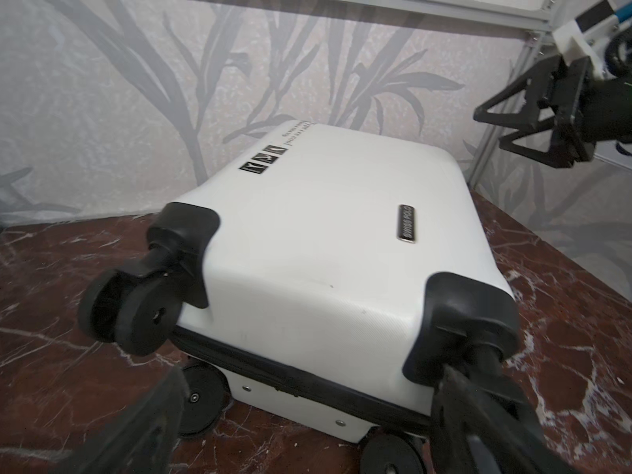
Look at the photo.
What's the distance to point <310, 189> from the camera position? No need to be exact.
around 27 cm
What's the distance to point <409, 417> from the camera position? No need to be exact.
around 21 cm
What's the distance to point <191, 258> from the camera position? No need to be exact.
around 21 cm
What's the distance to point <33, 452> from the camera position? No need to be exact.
around 26 cm
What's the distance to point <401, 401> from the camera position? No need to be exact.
around 21 cm
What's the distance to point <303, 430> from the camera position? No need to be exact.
around 30 cm
